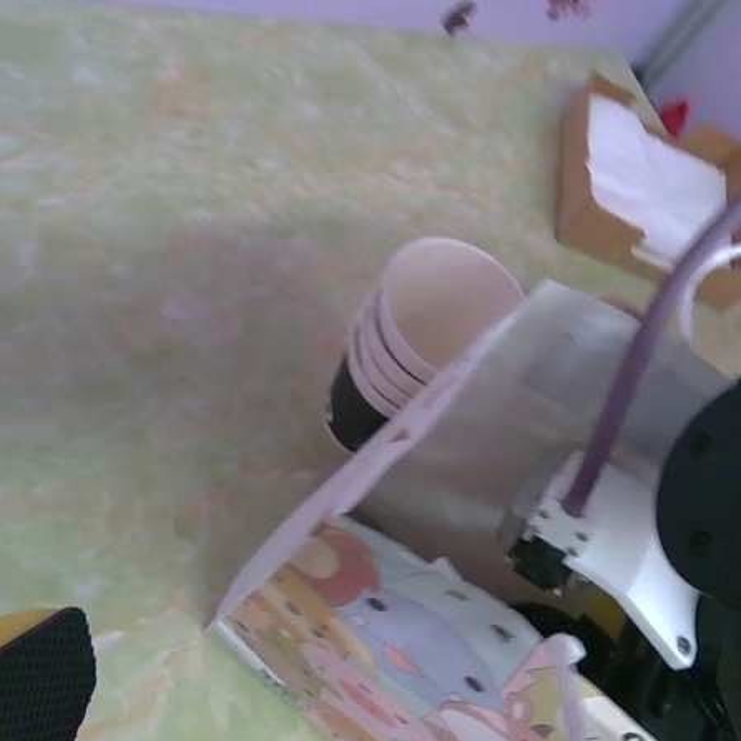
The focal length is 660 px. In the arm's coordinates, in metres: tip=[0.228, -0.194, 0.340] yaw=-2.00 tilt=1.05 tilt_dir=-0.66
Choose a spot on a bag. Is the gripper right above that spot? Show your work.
Bag: pixel (381, 618)
Spot straight below the gripper: (189, 706)
Offset right in the image ≈ 0.031 m
Offset up in the image ≈ 0.015 m
Image right, in the arm's axes = (cos(yaw), sin(yaw)) = (cos(-2.00), sin(-2.00)) = (-0.416, -0.909)
Image up, in the arm's axes = (-sin(yaw), cos(yaw)) = (0.909, -0.416)
Move = offset right × image right + offset up × image up = 0.031 × (-0.416, -0.909) + 0.015 × (0.909, -0.416) = (0.001, -0.034) m
Goal = tip + move = (0.228, -0.194) + (0.001, -0.034) = (0.229, -0.228) m
Length of the move = √(0.001² + (-0.034)²) = 0.034 m
Lined up (within 0.02 m)? 0.034 ≥ 0.02, so no
